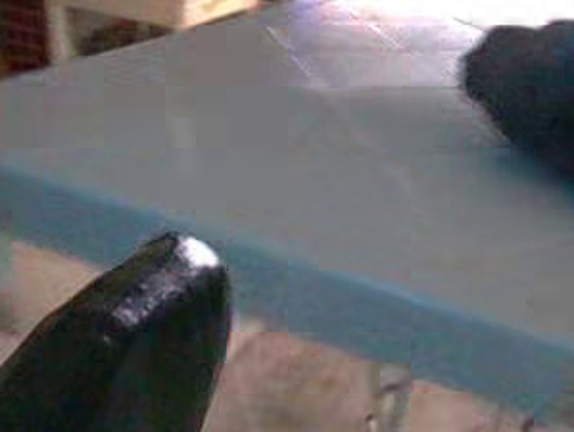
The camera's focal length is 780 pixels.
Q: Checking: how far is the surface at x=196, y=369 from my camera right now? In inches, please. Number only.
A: 3.7
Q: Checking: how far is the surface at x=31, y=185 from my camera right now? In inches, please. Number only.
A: 14.5
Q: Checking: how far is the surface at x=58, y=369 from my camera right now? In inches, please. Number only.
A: 2.8
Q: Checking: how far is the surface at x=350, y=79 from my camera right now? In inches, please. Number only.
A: 20.4
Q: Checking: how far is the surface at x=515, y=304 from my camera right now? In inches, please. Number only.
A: 11.3
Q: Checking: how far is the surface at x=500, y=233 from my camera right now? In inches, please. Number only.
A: 13.2
